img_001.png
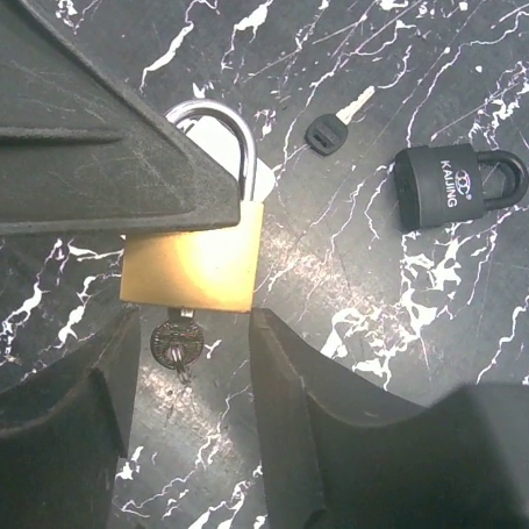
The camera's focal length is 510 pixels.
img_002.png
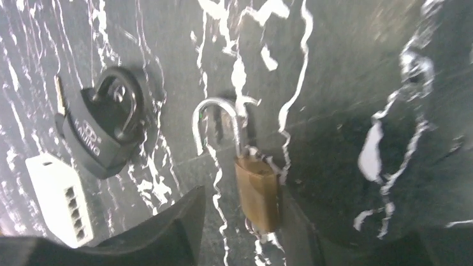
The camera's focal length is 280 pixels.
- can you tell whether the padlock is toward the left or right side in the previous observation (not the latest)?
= right
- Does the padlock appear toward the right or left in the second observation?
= left
